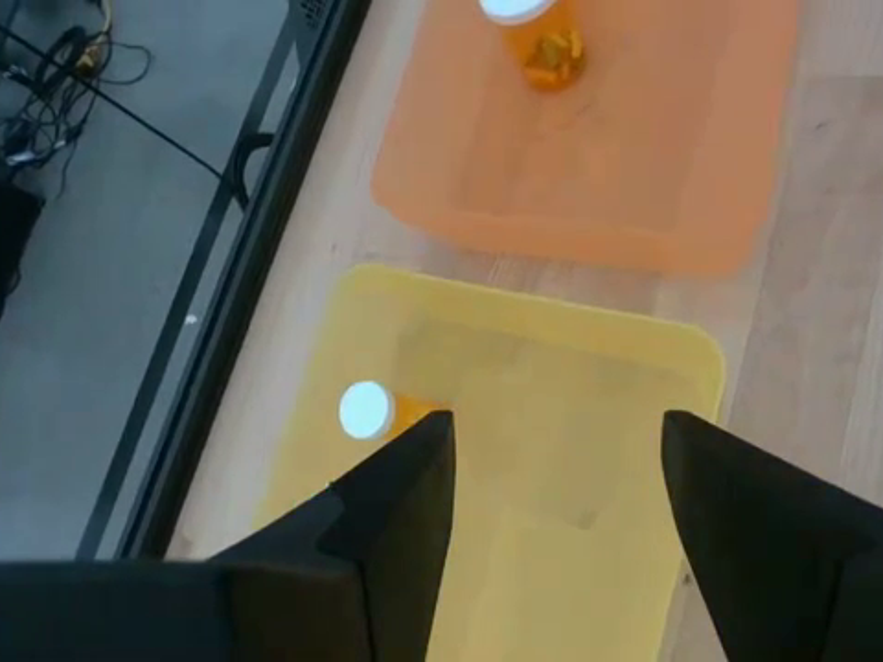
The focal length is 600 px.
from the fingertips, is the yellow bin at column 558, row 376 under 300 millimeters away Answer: Yep.
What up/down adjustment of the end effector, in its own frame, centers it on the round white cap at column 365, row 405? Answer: 66 millimeters down.
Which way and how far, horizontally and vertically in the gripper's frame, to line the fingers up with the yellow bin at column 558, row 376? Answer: 15 millimeters right / 68 millimeters down.
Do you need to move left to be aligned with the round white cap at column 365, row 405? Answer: Yep.
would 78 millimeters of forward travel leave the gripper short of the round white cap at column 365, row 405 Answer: Yep.
